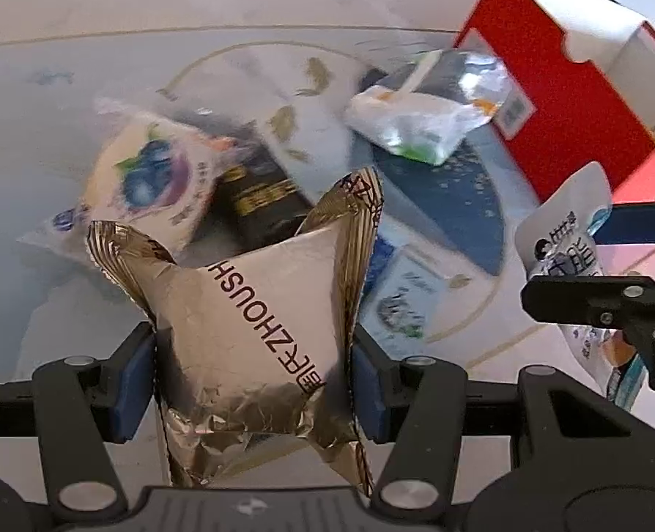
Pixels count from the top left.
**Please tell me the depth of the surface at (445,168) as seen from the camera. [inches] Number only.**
15.1

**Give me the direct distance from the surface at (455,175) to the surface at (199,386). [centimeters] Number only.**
30.7

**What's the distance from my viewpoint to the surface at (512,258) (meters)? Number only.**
0.362

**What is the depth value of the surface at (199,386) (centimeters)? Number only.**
11.5

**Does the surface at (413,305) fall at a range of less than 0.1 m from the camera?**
No

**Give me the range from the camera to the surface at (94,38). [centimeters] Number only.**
32.4

